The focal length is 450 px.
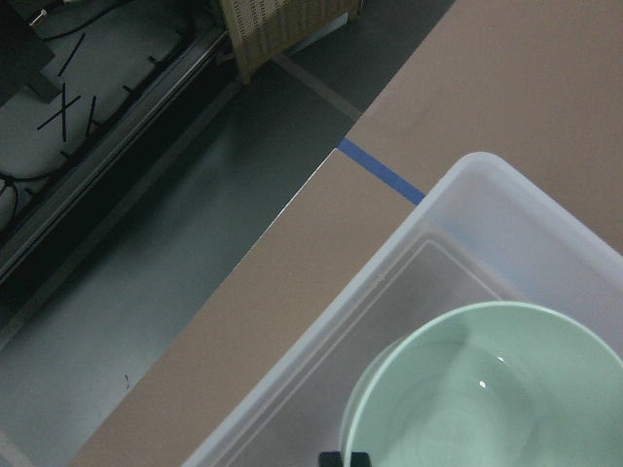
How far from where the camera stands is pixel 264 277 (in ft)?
0.985

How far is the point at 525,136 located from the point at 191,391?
287mm

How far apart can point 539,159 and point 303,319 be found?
20.1cm

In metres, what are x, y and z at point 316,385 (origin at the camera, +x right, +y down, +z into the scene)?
(0.003, 0.094, 0.283)

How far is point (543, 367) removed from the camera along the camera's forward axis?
21.5cm

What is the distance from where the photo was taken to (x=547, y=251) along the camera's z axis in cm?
23.5

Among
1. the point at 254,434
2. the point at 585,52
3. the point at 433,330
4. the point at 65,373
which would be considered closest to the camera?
the point at 433,330

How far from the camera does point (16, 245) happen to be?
34.95 inches

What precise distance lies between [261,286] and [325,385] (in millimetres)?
75

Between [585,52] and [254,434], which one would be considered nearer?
[254,434]

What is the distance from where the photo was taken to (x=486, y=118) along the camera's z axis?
12.91 inches

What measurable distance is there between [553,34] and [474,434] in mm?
299

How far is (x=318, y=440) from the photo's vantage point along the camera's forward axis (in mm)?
276

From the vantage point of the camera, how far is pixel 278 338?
0.955 feet

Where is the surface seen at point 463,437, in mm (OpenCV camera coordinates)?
(78, 103, 231)

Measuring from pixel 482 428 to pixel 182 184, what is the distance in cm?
91.2

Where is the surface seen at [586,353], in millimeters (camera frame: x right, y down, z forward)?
(119, 51, 196)

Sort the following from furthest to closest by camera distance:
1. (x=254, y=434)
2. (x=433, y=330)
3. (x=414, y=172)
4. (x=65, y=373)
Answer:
(x=65, y=373) > (x=414, y=172) > (x=254, y=434) > (x=433, y=330)

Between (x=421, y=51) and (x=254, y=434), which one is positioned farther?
(x=421, y=51)

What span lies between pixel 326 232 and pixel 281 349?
0.083m

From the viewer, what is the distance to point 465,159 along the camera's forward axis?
234 millimetres

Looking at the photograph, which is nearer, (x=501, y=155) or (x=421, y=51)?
(x=501, y=155)

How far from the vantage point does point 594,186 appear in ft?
1.034
